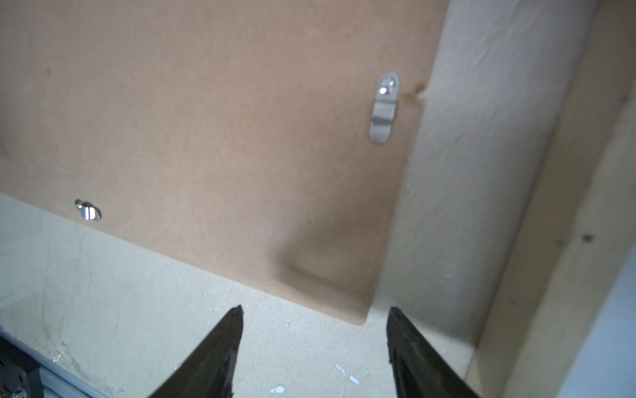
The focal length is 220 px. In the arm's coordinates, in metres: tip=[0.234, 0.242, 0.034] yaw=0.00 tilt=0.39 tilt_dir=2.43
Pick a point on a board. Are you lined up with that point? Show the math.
Board: pixel (206, 120)
Going straight down, the gripper lands at: (323, 293)
Offset right in the image ≈ -0.057 m
Offset up in the image ≈ 0.080 m
Image right, in the arm's axes = (cos(yaw), sin(yaw)) = (cos(0.00), sin(0.00)) = (1.000, 0.000)
Image up, in the arm's axes = (-sin(yaw), cos(yaw)) = (0.000, 1.000)
Move = offset right × image right + offset up × image up = -0.057 × (1.000, 0.000) + 0.080 × (0.000, 1.000) = (-0.057, 0.080) m
Target = tip + move = (0.234, 0.242) + (-0.057, 0.080) = (0.177, 0.322) m
Length of the move = √((-0.057)² + 0.080²) = 0.098 m
Lined up (within 0.02 m)? 0.098 ≥ 0.02, so no
